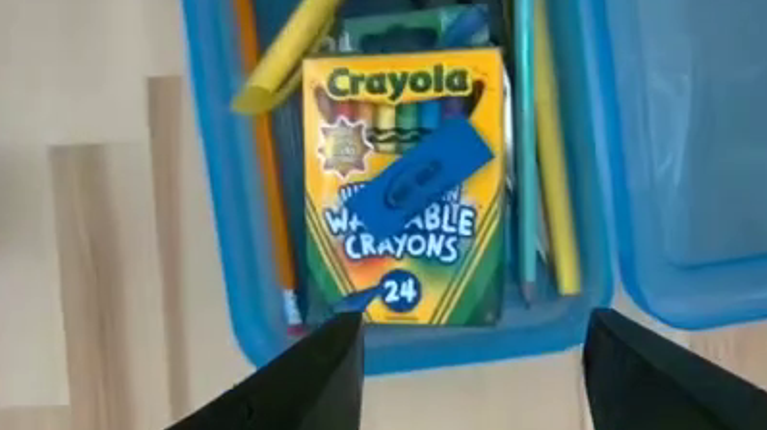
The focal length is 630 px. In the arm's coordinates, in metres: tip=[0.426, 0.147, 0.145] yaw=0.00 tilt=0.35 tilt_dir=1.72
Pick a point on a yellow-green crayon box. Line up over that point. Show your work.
Yellow-green crayon box: pixel (438, 251)
Spot straight below the gripper: (464, 275)
Offset right in the image ≈ -0.009 m
Offset up in the image ≈ 0.009 m
Image right, in the arm's axes = (cos(yaw), sin(yaw)) = (cos(0.00), sin(0.00)) = (1.000, 0.000)
Image up, in the arm's axes = (-sin(yaw), cos(yaw)) = (0.000, 1.000)
Move = offset right · image right + offset up · image up = -0.009 · (1.000, 0.000) + 0.009 · (0.000, 1.000) = (-0.009, 0.009) m
Goal = tip + move = (0.426, 0.147) + (-0.009, 0.009) = (0.417, 0.156) m
Length of the move = √((-0.009)² + 0.009²) = 0.013 m
Already lined up (within 0.02 m)? 0.013 < 0.02, so yes
